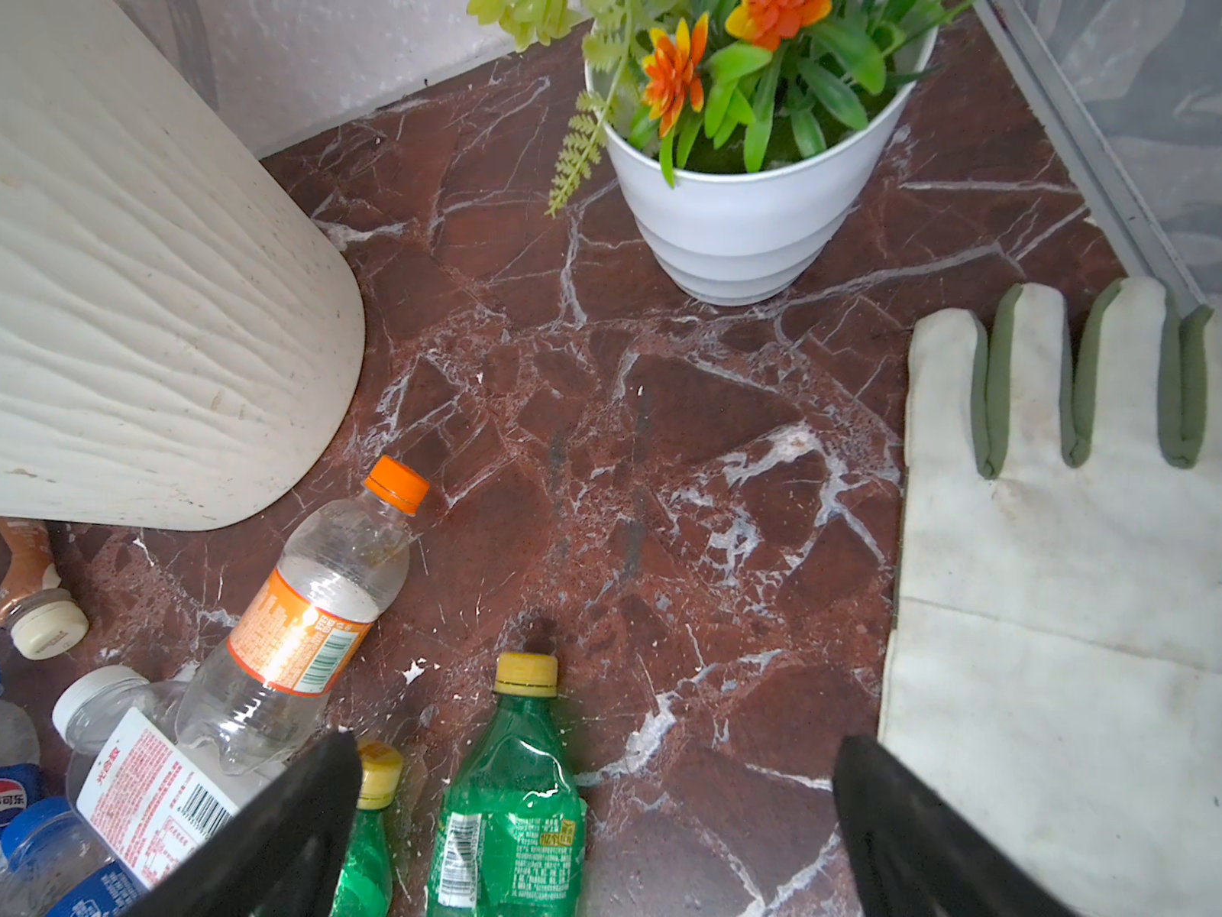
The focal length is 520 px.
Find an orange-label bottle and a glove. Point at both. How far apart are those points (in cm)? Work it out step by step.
Orange-label bottle: pixel (290, 644), depth ≈ 24.8 cm
Glove: pixel (1100, 501), depth ≈ 22.0 cm
Difference in the image plane ≈ 36.7 cm
Depth difference = 24.8 - 22.0 = 2.8 cm
Distance = √(difference in the image plane² + depth difference²) = √(36.7² + 2.8²) = 36.8 cm
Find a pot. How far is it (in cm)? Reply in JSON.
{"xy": [733, 234], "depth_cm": 21.3}
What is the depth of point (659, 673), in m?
0.259
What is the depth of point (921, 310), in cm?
27.2
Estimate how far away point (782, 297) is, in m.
0.291
